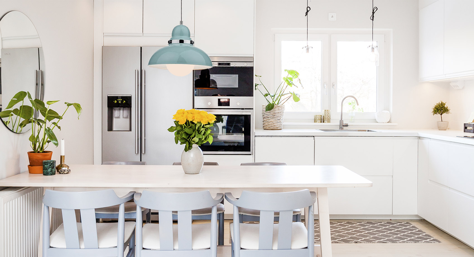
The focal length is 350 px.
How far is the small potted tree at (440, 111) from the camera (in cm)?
400.4
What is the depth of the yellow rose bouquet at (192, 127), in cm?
221.1
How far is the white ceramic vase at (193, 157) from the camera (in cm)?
226.0
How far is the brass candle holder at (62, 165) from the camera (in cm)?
229.3
